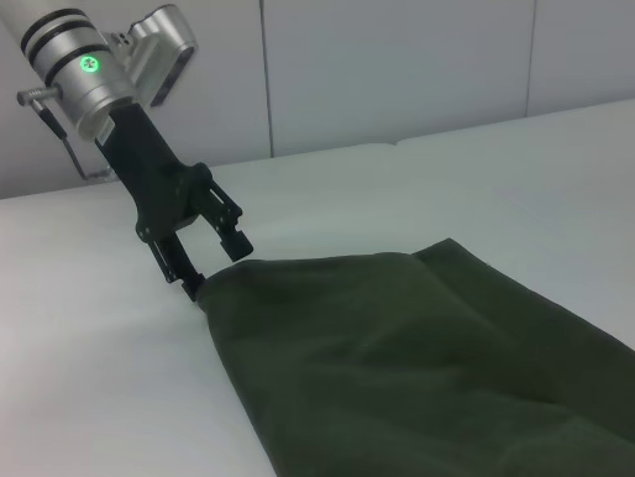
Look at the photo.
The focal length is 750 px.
farther from camera (pixel (463, 262) vs pixel (583, 126)) ... pixel (583, 126)
sensor-to-pixel (47, 167) distance ... 91.6 centimetres
range pixel (47, 167) to pixel (605, 354) ... 68.2 centimetres
nearest to cam (pixel (83, 475)|pixel (605, 354)) ... pixel (83, 475)
far object pixel (319, 71) vs pixel (556, 384) ... pixel (319, 71)
